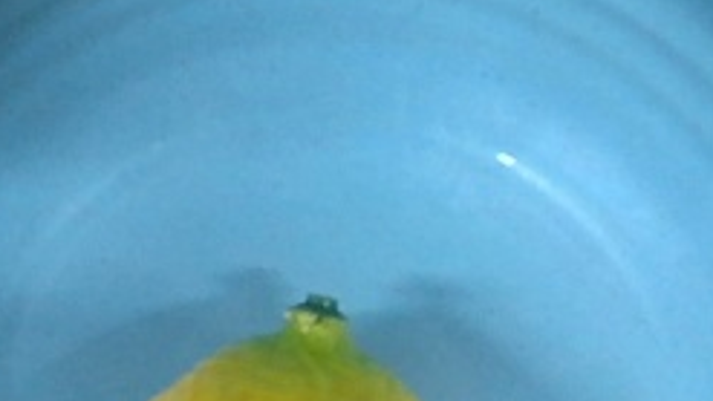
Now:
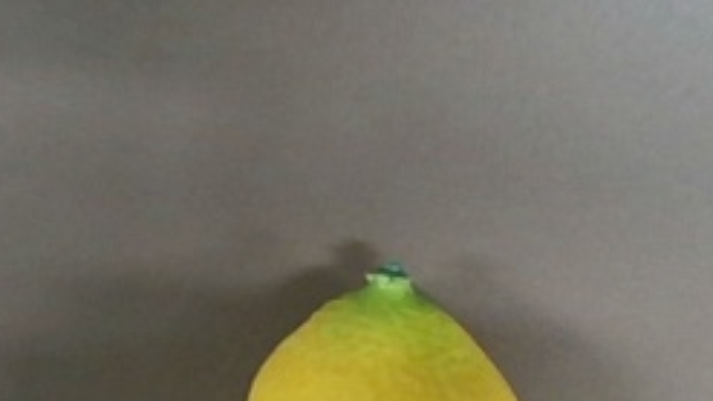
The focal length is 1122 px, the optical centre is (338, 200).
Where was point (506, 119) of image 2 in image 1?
out of view
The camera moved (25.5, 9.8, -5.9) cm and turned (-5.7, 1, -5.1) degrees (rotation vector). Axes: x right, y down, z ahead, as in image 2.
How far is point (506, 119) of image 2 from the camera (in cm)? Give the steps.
Match in image 1: out of view, so can't triangulate
Estimated depth ~ 23.5 cm
